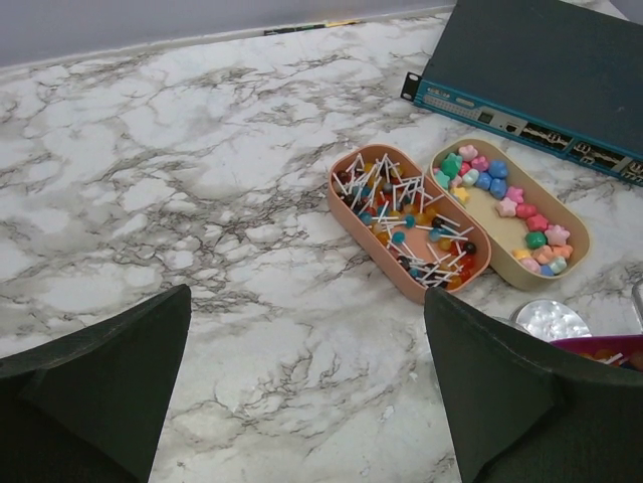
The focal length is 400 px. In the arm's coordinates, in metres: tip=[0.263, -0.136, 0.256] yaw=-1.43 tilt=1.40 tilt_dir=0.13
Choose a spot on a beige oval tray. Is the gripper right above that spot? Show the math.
Beige oval tray: pixel (505, 231)
Where the gripper would land: (298, 400)
Offset right in the picture ≈ 0.234 m
Offset up in the picture ≈ 0.184 m
Picture right, in the arm's axes = (cos(yaw), sin(yaw)) = (cos(-1.43), sin(-1.43)) = (0.140, -0.990)
Picture up, in the arm's axes = (-sin(yaw), cos(yaw)) = (0.990, 0.140)
Move = offset right · picture right + offset up · picture up = 0.234 · (0.140, -0.990) + 0.184 · (0.990, 0.140) = (0.215, -0.206) m
Target = tip + move = (0.263, -0.136) + (0.215, -0.206) = (0.478, -0.342) m
Length of the move = √(0.215² + (-0.206)²) = 0.298 m
Lined up (within 0.02 m)? 0.298 ≥ 0.02, so no
